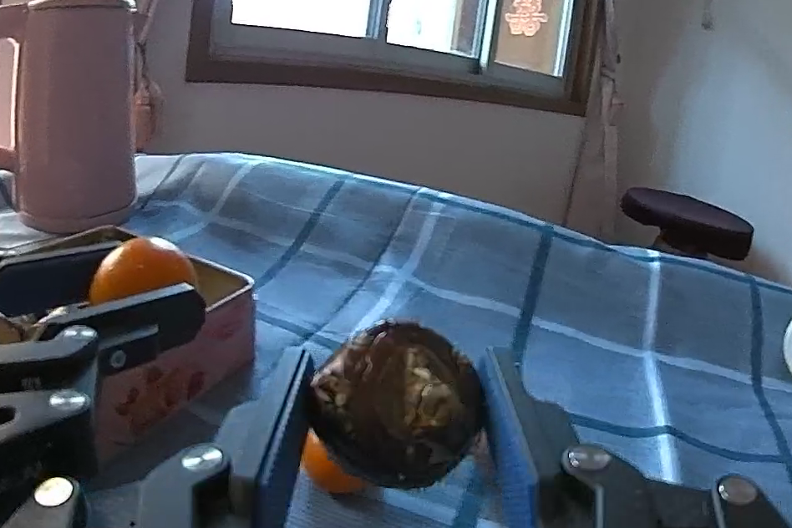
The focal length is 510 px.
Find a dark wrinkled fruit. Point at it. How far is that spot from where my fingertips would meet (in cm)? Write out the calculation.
Where the fingertips would meet: pixel (395, 372), depth ~ 12.9 cm
Dark wrinkled fruit: pixel (395, 403), depth ~ 10.0 cm
Ahead = object depth - fingertip depth = 10.0 - 12.9 = -2.9 cm
Right of the fingertips ~ 0.0 cm
Down from the fingertips ~ -0.2 cm
Distance = sqrt(ahead**2 + right**2 + down**2) = sqrt((-2.9)**2 + 0.0**2 + (-0.2)**2) = 2.9 cm
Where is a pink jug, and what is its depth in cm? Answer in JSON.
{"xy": [70, 87], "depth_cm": 39.5}
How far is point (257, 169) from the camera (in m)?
0.521
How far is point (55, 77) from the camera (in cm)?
38.5
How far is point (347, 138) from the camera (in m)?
1.525
